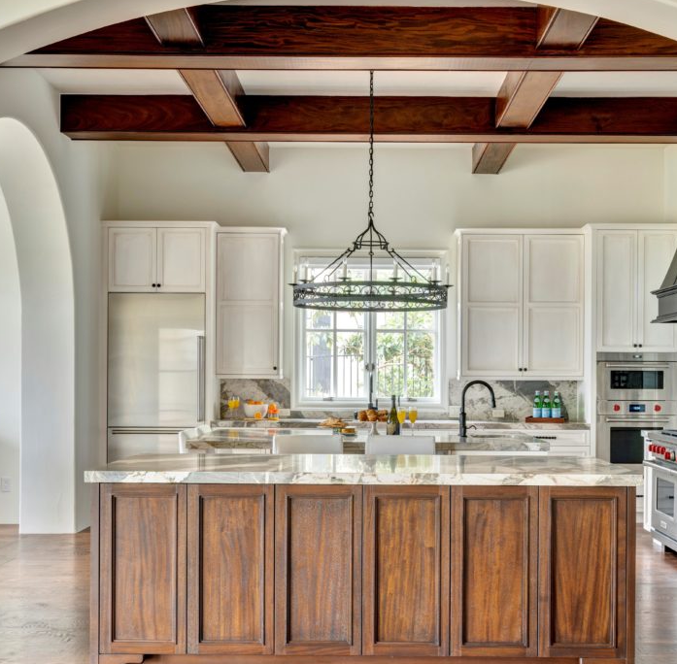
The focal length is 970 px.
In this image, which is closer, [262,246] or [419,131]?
[419,131]

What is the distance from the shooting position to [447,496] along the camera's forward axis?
3.86 m

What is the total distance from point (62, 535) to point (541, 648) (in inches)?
167

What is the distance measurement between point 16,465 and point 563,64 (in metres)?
5.23

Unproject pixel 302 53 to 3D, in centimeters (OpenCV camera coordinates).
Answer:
(-17, -134, 462)

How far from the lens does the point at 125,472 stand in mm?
3885

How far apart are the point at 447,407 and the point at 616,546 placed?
4.27 meters

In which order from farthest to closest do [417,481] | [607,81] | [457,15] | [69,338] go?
[69,338] → [607,81] → [457,15] → [417,481]

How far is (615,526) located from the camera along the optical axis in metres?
3.83

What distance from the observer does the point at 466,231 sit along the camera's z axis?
7.80m

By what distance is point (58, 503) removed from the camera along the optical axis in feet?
23.4

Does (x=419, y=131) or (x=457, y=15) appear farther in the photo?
(x=419, y=131)

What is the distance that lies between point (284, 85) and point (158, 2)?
297 centimetres

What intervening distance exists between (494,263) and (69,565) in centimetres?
395

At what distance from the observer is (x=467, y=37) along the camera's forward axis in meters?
4.57

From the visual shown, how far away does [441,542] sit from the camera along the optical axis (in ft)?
12.7

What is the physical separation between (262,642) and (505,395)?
452 centimetres

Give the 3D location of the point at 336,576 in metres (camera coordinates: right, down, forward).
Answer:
(-0.01, 0.97, 3.89)

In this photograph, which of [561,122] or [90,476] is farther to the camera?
[561,122]

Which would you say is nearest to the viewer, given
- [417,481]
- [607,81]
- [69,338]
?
[417,481]

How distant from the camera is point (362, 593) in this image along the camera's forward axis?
3879mm

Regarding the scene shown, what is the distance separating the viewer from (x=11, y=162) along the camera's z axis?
21.2 feet

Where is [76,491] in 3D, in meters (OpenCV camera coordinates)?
(-1.91, 1.16, 7.14)
